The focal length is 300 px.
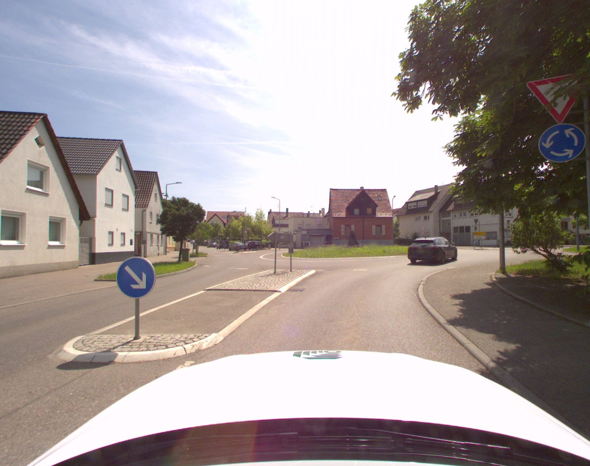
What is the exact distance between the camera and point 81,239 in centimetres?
2008

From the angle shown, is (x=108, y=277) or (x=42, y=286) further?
(x=108, y=277)

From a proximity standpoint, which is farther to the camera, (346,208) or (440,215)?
(440,215)

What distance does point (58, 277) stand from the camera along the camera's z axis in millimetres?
13154

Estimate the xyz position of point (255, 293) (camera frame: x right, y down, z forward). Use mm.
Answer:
(-1050, 1664, 8299)

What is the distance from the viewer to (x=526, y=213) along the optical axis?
862 cm

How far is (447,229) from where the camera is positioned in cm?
5104

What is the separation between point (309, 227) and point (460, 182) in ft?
166

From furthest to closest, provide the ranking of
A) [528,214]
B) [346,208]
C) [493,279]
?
1. [346,208]
2. [528,214]
3. [493,279]

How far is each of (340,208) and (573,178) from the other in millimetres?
41273

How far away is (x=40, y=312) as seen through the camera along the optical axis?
6830 millimetres

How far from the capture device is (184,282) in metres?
11.1

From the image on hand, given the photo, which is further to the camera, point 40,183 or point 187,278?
point 40,183

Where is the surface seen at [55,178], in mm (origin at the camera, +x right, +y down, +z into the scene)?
(-12218, -2758, 16091)

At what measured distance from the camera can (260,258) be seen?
24.9 metres

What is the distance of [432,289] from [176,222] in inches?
667

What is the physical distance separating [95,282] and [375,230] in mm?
39377

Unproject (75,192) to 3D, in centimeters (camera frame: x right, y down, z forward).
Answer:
(-1222, -222, 1749)

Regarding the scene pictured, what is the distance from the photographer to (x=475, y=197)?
7.76m

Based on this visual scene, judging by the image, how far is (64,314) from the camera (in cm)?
657

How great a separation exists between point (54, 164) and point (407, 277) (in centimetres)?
1800

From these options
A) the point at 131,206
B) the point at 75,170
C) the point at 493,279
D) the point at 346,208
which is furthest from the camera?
the point at 346,208

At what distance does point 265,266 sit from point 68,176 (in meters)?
11.7
